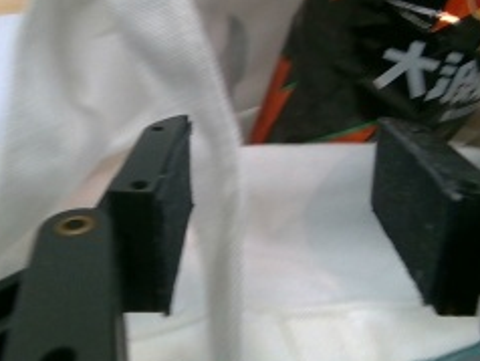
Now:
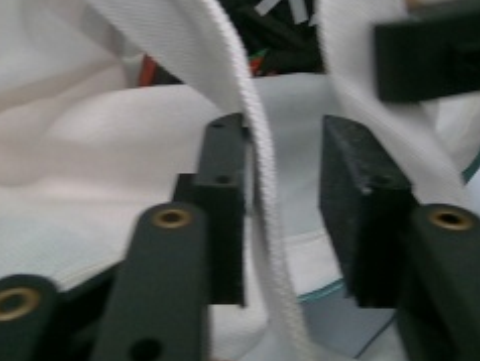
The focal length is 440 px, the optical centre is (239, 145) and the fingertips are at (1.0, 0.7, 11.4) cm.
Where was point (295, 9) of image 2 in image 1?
[412, 84]
